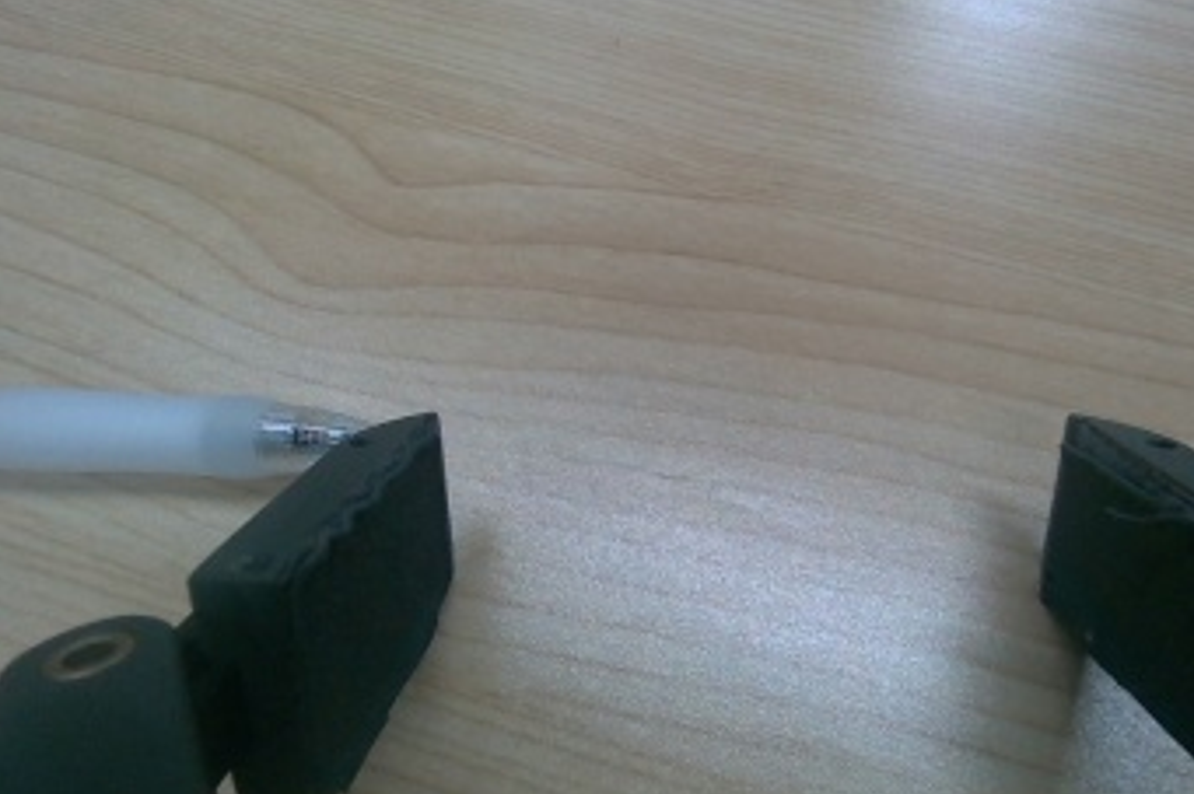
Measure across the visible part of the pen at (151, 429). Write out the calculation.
Real size ≈ 1.0 cm
Edges: (150, 471), (152, 397)
Size in pixels = √((152 − 150)² + (471 − 397)²) = 74 px
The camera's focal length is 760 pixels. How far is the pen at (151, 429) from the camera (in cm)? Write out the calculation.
Distance from the camera = focal length × real size / size in pixels = 760 × 1.0 / 74 = 10.3 cm
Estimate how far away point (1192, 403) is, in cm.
11.6
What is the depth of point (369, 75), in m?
0.152
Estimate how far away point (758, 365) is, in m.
0.119
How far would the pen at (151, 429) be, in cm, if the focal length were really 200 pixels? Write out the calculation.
Distance from the camera = focal length × real size / size in pixels = 200 × 1.0 / 74 = 2.7 cm
